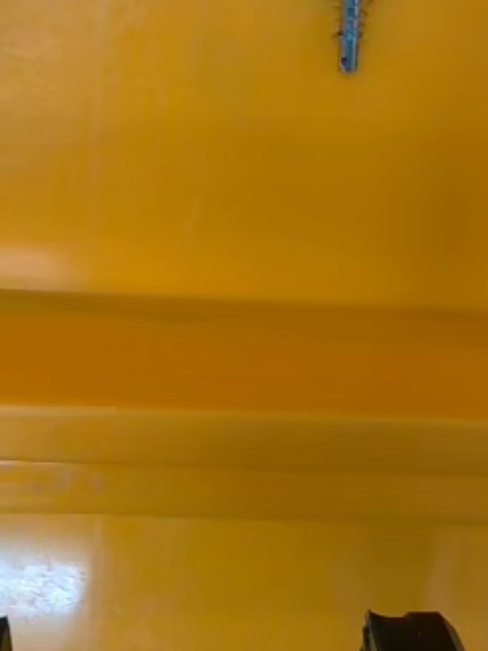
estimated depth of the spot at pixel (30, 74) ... 8.4 in
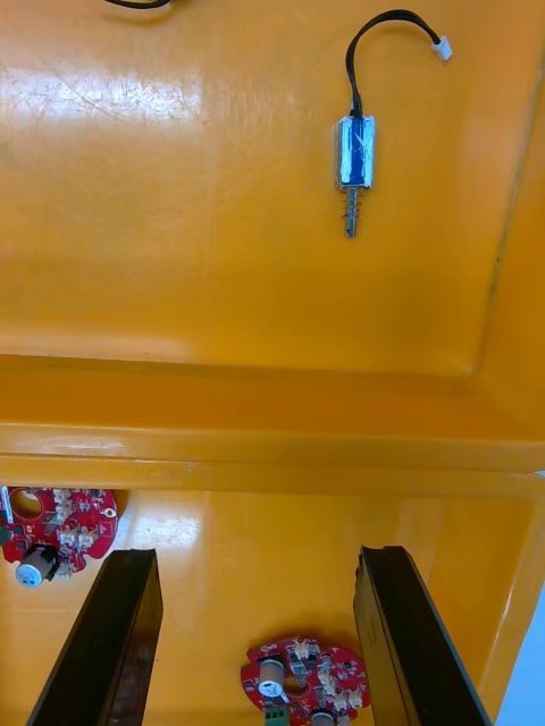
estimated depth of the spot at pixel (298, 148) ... 8.3 in
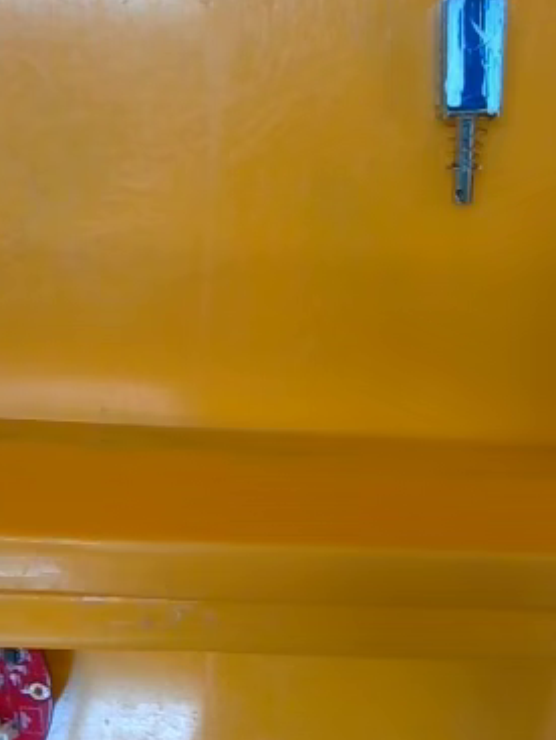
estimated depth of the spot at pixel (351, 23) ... 8.4 in
